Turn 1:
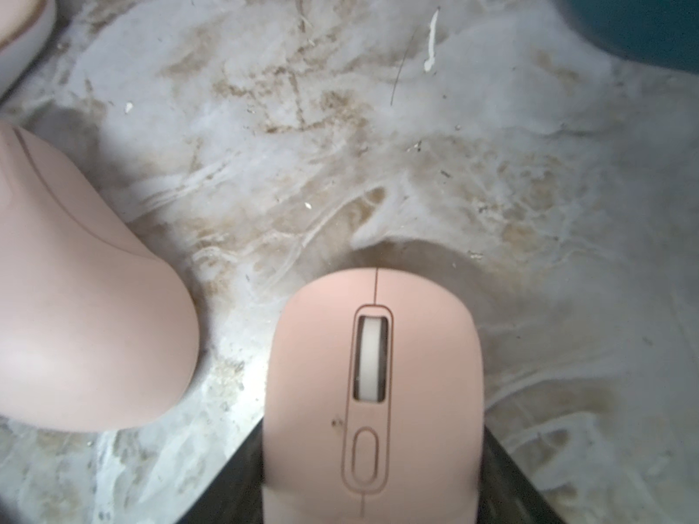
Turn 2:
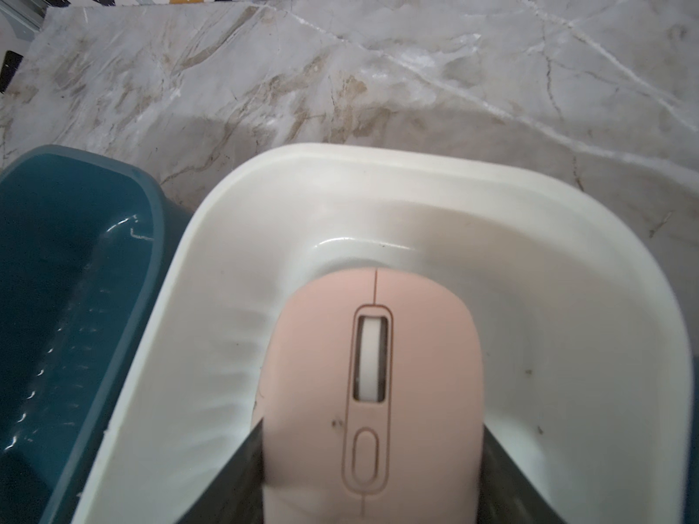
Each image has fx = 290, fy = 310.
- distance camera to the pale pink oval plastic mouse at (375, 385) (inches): 3
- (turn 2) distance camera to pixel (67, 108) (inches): 13
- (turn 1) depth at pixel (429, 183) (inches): 4
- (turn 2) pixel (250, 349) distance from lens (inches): 6
